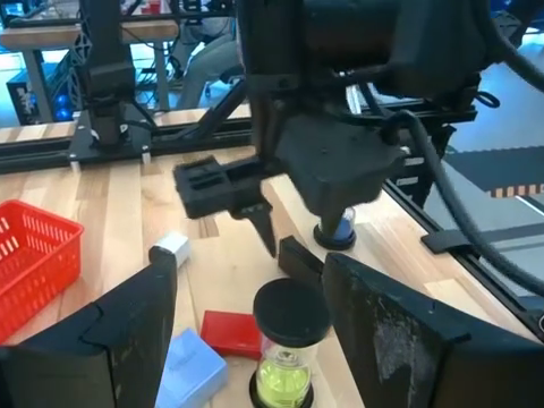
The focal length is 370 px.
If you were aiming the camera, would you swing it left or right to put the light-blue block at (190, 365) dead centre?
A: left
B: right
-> A: left
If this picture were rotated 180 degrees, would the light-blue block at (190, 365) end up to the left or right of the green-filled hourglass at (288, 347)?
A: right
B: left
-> A: right
